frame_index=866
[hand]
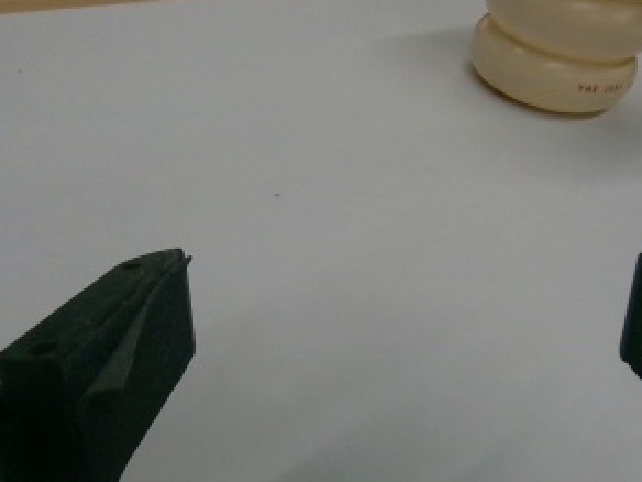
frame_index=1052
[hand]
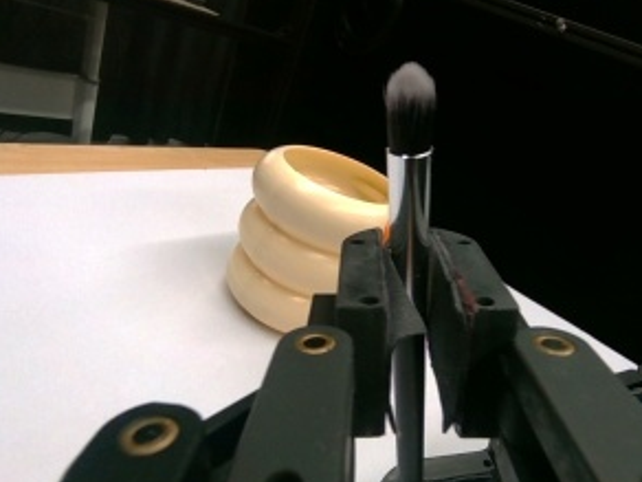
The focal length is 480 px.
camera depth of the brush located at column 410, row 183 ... 0.092 meters
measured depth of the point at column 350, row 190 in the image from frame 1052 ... 0.328 meters
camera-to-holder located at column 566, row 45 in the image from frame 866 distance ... 0.245 meters
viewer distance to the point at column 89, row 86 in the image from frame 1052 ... 1.600 meters
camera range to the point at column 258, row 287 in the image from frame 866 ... 0.168 meters
